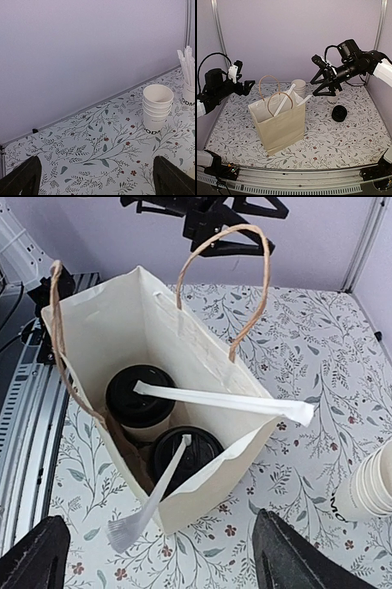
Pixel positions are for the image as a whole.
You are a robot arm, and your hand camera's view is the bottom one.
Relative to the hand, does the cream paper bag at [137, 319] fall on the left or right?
left
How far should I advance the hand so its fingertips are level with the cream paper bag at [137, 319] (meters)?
0.275
